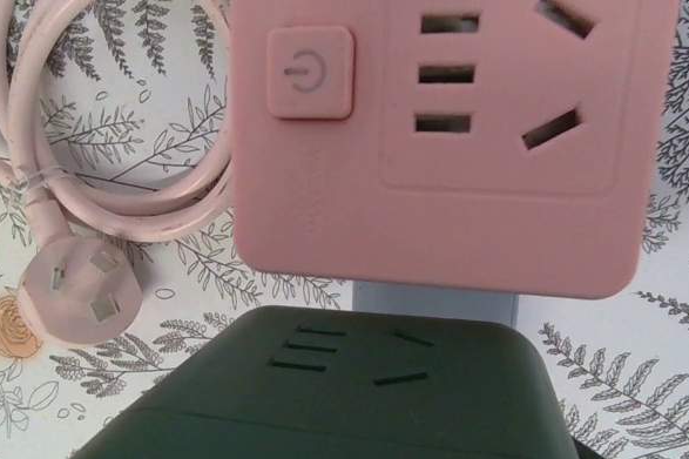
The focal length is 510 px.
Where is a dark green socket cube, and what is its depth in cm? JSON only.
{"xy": [349, 437], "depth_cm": 6.3}
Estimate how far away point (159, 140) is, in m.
0.171
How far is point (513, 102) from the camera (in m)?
0.066
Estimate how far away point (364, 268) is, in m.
0.075
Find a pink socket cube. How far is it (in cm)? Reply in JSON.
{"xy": [448, 120], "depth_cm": 6.9}
